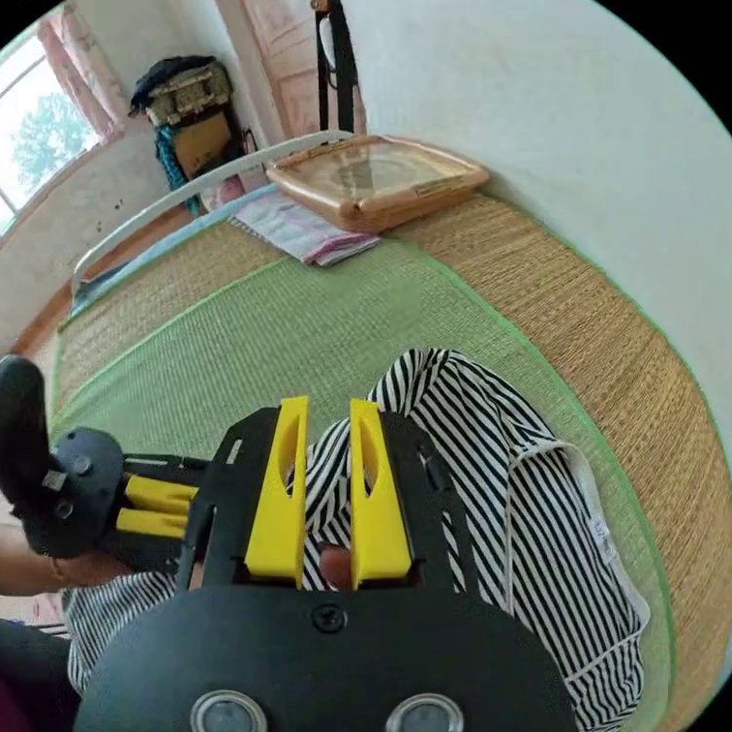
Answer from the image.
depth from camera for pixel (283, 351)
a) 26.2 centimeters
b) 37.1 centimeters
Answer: b)
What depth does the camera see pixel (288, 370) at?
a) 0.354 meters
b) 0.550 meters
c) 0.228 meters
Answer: a)
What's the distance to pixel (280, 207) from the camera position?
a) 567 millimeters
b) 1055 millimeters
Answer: a)
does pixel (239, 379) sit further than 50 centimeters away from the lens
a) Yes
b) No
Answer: b)
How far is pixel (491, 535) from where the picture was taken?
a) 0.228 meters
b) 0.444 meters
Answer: a)
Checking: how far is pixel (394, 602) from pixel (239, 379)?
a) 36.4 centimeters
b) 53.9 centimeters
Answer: a)
